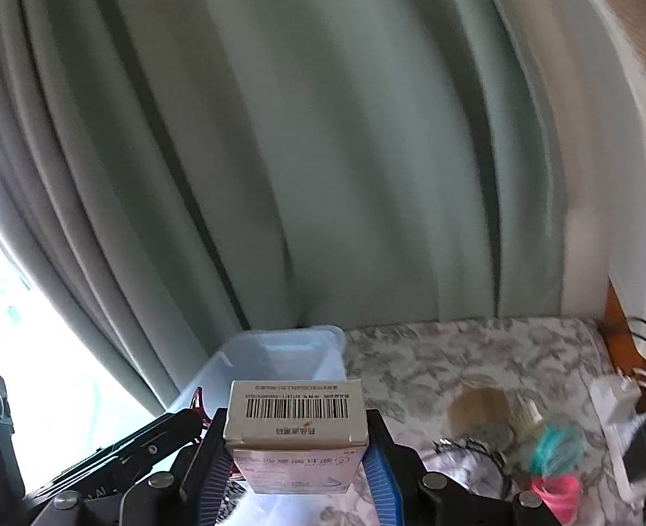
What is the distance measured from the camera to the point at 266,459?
0.093 meters

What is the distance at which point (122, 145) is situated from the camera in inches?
17.92

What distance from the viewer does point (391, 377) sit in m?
0.538

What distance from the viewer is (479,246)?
48.6 centimetres

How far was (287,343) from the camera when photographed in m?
0.475

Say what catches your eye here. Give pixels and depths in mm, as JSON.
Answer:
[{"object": "brown roll", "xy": [477, 408], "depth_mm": 328}, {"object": "small box", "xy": [296, 418], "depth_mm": 96}]

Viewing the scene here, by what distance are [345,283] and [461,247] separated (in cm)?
23.0

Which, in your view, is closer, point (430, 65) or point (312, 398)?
point (312, 398)

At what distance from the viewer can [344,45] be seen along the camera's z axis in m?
0.404

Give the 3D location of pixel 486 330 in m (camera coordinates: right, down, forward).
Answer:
(0.303, 0.110, 0.554)

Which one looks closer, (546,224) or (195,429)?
(195,429)

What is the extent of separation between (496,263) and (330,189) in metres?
0.294

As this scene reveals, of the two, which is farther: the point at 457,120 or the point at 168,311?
the point at 168,311

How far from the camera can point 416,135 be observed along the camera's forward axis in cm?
43.5

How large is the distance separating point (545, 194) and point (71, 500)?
0.554 meters

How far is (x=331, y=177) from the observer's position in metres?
0.516

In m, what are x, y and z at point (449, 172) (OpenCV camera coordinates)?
(0.180, -0.134, 0.442)

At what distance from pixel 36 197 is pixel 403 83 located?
540 mm
